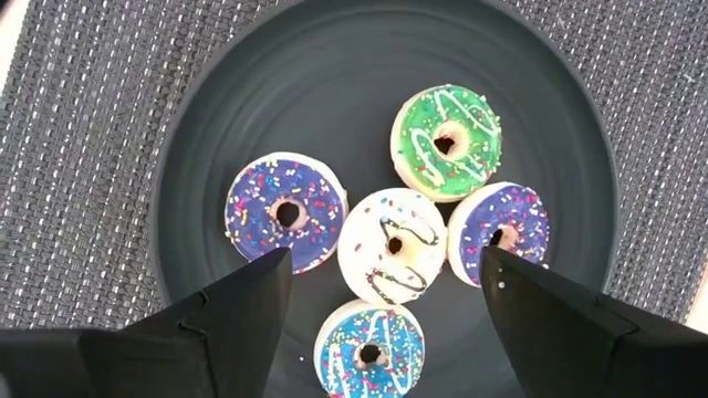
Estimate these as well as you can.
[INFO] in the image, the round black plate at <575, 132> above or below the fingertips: above
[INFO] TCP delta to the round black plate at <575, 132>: right by 9.0 cm; up by 3.0 cm; forward by 6.8 cm
